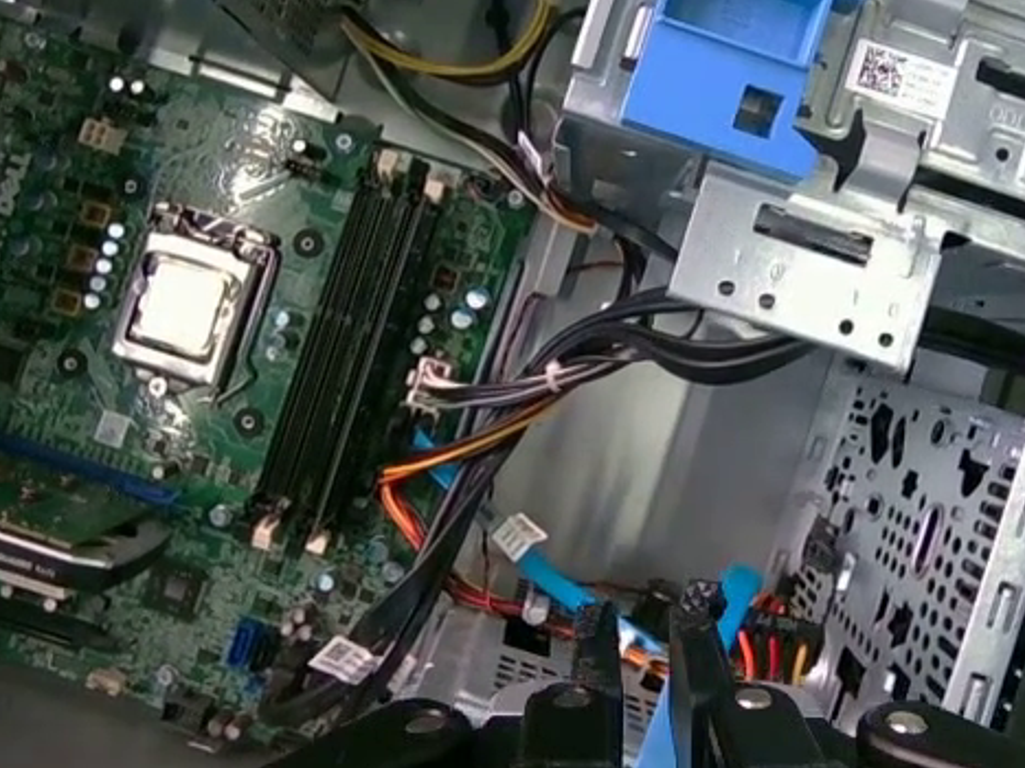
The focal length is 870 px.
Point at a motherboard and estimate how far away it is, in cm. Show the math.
Pixel: (172, 288)
Edges: (27, 664), (225, 89)
Size in pixels = √((225 - 27)² + (664 - 89)²) = 608 px
Real size ≈ 24.2 cm
Distance = focal length · real size / size in pixels = 870 · 24.2 / 608 = 34.6 cm
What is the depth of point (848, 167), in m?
0.205
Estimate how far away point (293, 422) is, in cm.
33.9
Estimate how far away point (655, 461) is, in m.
0.366
